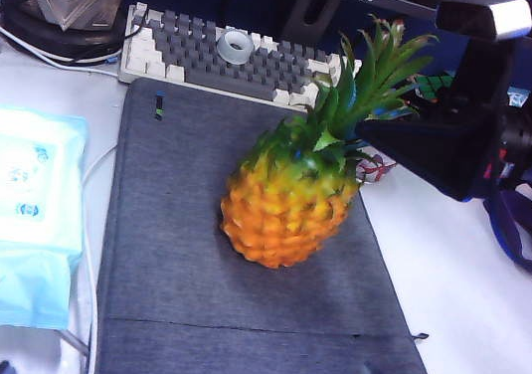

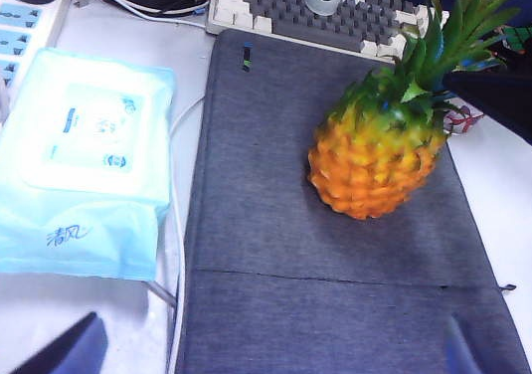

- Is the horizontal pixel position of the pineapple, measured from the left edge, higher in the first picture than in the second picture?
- no
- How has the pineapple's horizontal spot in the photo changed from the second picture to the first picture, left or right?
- left
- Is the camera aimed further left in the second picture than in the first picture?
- yes
